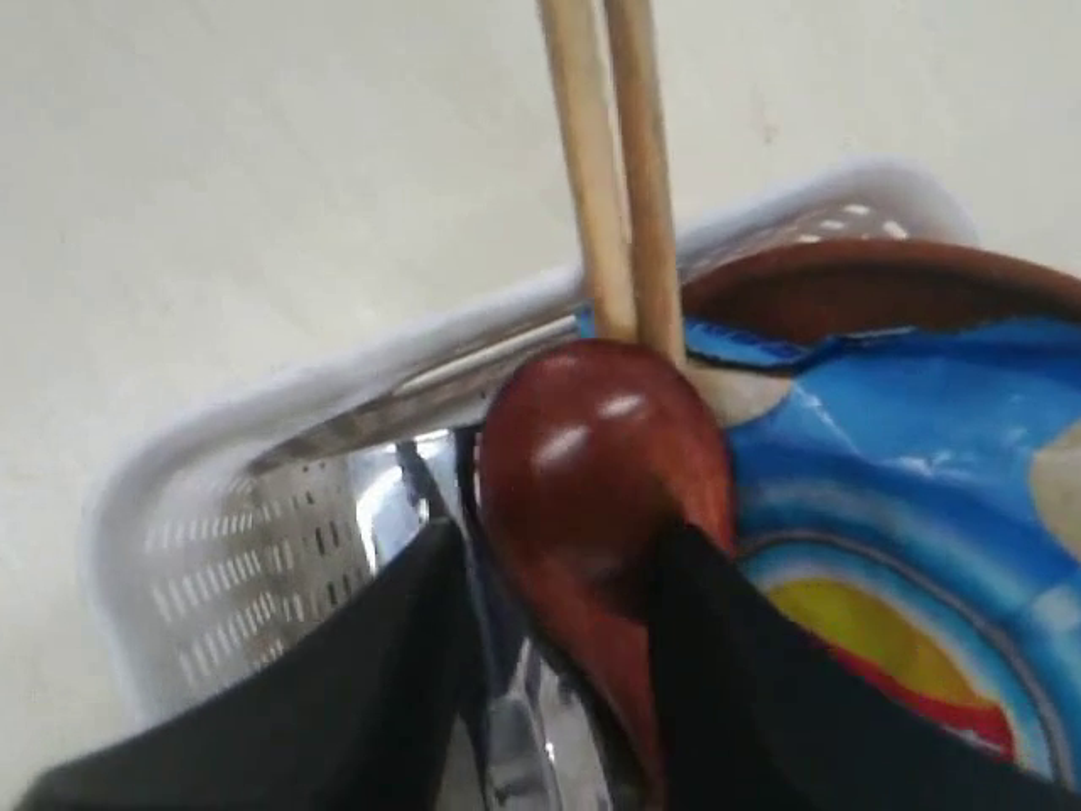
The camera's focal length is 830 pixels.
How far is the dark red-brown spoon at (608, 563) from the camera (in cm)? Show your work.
True span ≈ 3.6 cm
Opposite edges: (535, 615), (731, 477)
Span in pixels = √((731 − 535)² + (615 − 477)²) = 240 px
Depth = focal length × true span ÷ span in pixels = 830 × 3.6 ÷ 240 = 12.4 cm
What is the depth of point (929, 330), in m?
0.124
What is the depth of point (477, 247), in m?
0.216
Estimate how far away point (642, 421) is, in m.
0.118
